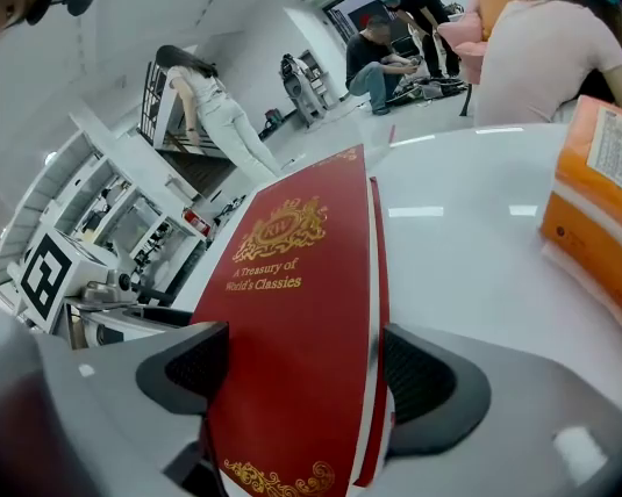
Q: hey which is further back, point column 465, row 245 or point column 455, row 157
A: point column 455, row 157
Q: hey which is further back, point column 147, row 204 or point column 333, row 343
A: point column 147, row 204
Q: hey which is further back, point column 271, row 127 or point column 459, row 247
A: point column 271, row 127
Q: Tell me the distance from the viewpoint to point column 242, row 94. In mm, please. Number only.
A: 3370
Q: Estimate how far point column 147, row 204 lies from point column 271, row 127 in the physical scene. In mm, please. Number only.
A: 3524
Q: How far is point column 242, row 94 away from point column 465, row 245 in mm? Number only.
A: 5421
